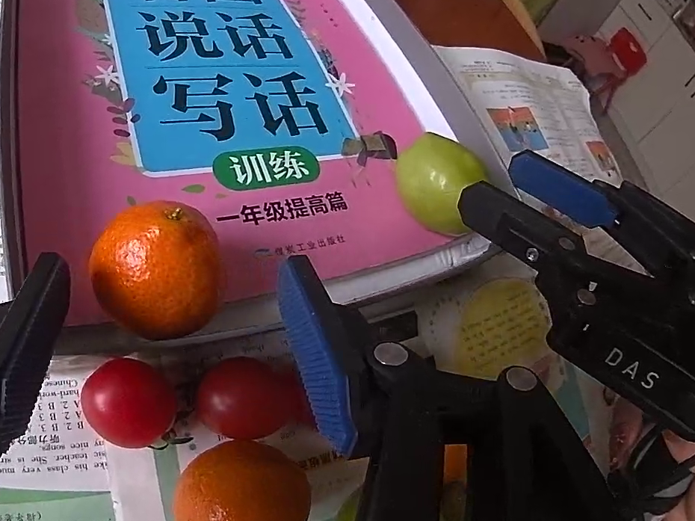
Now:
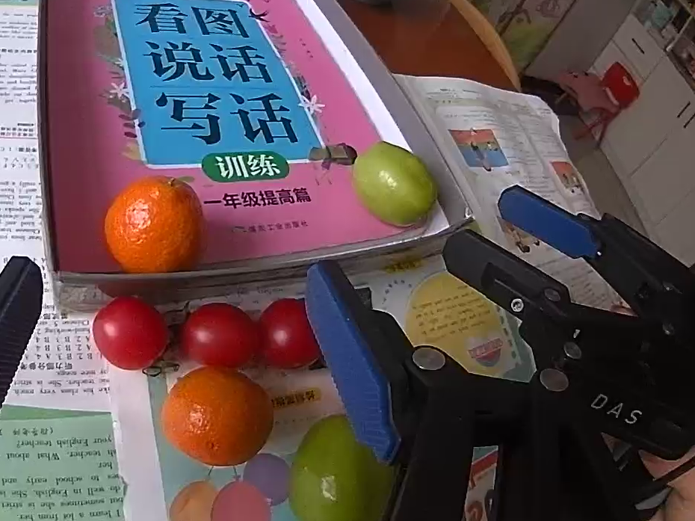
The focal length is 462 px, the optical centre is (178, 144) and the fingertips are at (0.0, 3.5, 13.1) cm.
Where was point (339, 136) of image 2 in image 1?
[374, 123]
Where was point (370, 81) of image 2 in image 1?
[405, 56]
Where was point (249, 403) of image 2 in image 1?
[280, 485]
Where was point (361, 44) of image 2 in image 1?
[392, 11]
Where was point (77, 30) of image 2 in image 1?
[55, 2]
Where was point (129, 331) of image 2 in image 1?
[128, 400]
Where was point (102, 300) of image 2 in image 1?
[92, 359]
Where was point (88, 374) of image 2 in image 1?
[80, 448]
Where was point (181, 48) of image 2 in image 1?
[182, 18]
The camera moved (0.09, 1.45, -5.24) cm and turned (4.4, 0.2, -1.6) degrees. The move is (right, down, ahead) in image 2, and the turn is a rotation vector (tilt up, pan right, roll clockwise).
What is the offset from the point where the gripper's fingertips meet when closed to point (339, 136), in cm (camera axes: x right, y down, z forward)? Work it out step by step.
In image 1: (374, 123)
Lens distortion: too large to triangulate
Estimated depth ≈ 28.6 cm
Right of the camera ≈ 10.4 cm
Down from the camera ≈ -0.5 cm
From the fingertips = (right, down, depth) − fingertips = (10.4, -0.5, 28.6) − (0.0, 3.5, 13.1) = (10.4, -4.0, 15.5) cm
Between the fingers? no
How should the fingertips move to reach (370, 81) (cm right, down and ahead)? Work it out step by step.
In image 1: (405, 56)
Lens distortion: too large to triangulate
Estimated depth ≈ 31.3 cm
Right of the camera ≈ 13.9 cm
Down from the camera ≈ -4.6 cm
From the fingertips = (right, down, depth) − fingertips = (13.9, -4.6, 31.3) − (0.0, 3.5, 13.1) = (13.9, -8.1, 18.2) cm
Between the fingers? no
